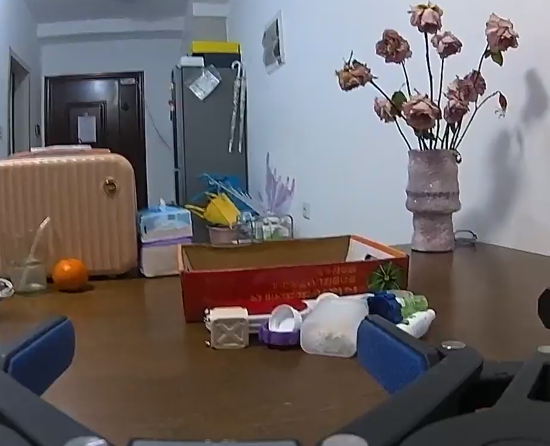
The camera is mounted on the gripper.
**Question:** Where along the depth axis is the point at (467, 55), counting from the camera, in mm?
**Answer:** 1093 millimetres

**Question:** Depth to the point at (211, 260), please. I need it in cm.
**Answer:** 79.0 centimetres

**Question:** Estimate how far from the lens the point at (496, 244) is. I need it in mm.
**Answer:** 1064 millimetres

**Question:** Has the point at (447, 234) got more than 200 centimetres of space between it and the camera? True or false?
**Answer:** False

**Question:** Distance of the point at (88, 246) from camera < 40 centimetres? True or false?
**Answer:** False

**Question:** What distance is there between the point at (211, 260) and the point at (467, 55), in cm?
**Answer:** 89.7 centimetres

